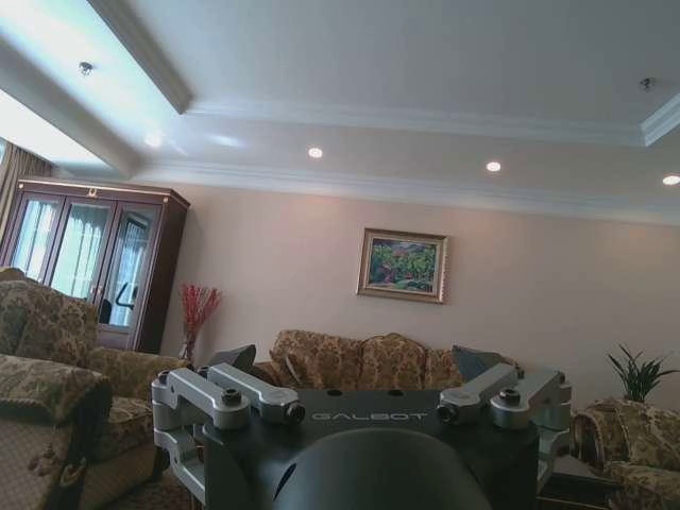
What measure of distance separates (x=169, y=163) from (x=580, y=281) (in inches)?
162.53

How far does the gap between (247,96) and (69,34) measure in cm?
114.4

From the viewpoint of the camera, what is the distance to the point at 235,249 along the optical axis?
4.038 metres

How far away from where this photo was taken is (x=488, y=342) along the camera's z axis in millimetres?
3600

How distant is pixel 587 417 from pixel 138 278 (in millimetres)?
3548

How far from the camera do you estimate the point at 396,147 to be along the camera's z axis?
11.201ft

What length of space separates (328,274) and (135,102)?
2141mm

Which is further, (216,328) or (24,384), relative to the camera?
(216,328)

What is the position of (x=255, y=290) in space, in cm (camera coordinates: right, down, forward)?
(-74.7, 31.1, 393.2)

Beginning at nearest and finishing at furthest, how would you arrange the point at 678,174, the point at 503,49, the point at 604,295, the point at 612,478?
the point at 612,478 → the point at 503,49 → the point at 678,174 → the point at 604,295

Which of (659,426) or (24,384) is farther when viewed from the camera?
(659,426)

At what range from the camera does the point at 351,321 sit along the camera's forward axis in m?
3.796

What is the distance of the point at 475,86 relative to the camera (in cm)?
269.4

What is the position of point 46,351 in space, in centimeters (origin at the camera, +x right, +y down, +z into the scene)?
(-141.1, 45.8, 201.6)

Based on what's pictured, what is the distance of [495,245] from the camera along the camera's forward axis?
3.835 metres

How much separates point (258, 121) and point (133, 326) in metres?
2.029

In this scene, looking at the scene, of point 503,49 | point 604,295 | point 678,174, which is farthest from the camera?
point 604,295

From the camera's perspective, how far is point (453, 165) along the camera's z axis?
359.6 centimetres

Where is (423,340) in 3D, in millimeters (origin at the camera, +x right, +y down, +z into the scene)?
(790, 739, 3705)

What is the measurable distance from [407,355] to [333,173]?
1.857m

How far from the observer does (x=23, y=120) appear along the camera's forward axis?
3330 millimetres

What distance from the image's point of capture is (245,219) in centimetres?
409.7

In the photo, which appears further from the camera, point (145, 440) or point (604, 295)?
point (604, 295)
